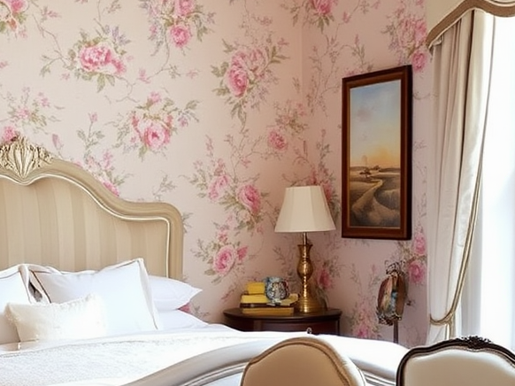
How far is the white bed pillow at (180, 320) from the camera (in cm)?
488.3
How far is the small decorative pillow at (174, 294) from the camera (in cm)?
502.0
